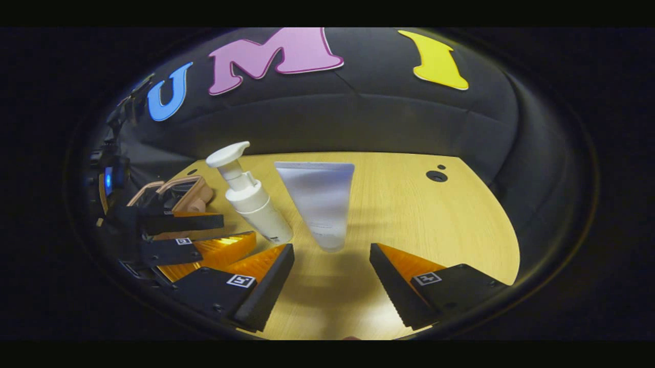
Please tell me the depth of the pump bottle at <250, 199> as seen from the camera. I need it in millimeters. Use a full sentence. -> Seen from the camera, the pump bottle at <250, 199> lies at a depth of 142 millimeters.
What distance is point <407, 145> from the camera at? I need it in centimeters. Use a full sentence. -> Point <407, 145> is at a depth of 37 centimeters.
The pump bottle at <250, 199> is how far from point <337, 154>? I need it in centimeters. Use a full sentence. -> In the real scene, point <337, 154> and the pump bottle at <250, 199> are separated by 31 centimeters, point to point.
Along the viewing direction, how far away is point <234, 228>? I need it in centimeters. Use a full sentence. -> Seen from the camera, point <234, 228> lies at a depth of 23 centimeters.
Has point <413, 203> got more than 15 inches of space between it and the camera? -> No.
